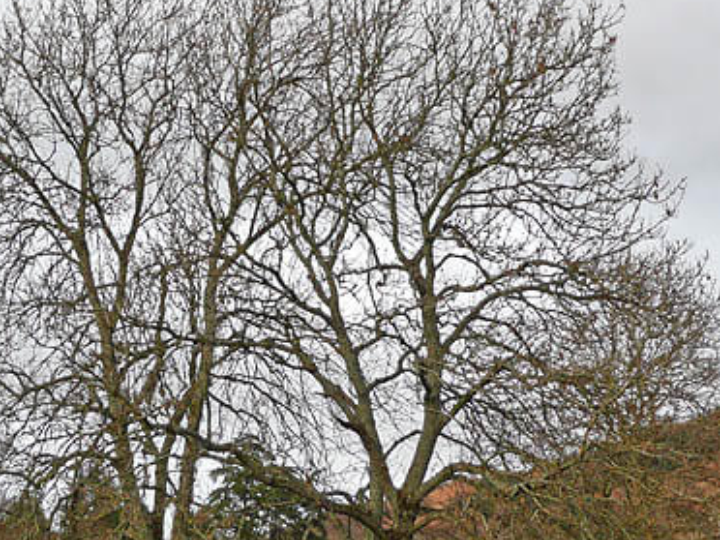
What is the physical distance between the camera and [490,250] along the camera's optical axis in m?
17.0

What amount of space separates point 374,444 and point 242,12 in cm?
736

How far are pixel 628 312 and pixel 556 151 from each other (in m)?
2.77

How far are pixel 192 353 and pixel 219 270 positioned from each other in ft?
4.70

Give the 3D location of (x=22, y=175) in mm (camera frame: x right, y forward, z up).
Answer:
(-6171, 20577, 1740)

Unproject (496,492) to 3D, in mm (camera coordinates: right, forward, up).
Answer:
(1755, 14703, -2870)

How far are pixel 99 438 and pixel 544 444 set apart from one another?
6.12m

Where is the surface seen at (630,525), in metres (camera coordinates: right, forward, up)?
(3.35, 14.26, -3.18)

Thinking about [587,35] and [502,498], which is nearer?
[502,498]

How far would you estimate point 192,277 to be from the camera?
1577 cm

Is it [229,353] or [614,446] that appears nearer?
[614,446]

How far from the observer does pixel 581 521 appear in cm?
1367

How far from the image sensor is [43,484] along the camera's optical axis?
50.5 feet

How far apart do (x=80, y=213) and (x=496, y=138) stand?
7.87 metres

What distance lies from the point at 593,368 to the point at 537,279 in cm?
227

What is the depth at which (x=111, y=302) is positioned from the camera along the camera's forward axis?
62.6ft

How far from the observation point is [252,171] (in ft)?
60.7

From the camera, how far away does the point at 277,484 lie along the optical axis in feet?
50.3

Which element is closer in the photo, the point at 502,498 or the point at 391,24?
the point at 502,498

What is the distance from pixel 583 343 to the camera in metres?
15.7

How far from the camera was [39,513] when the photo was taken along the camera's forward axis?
15.8m
